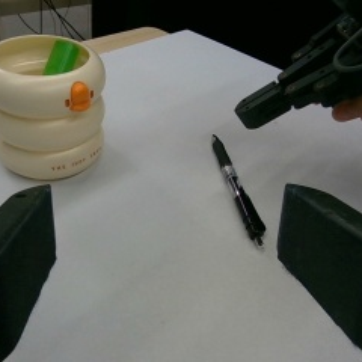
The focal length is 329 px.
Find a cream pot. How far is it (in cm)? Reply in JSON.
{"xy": [41, 106], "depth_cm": 23.8}
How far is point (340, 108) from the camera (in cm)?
25.5
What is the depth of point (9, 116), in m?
0.252
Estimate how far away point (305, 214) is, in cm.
8.6
